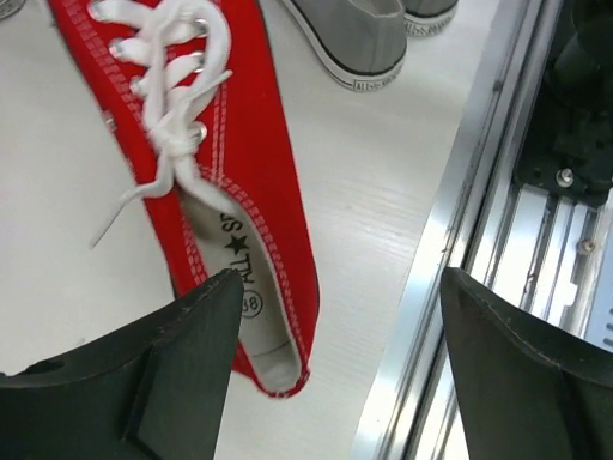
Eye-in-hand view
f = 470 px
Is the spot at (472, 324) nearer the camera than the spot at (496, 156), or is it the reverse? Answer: spot at (472, 324)
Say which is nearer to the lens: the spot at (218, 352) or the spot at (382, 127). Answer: spot at (218, 352)
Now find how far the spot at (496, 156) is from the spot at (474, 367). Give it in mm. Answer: 293
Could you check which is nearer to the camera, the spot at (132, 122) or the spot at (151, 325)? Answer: spot at (151, 325)
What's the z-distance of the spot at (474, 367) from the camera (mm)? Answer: 111
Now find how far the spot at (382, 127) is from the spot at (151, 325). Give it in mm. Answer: 297
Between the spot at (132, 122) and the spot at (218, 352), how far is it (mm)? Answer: 102
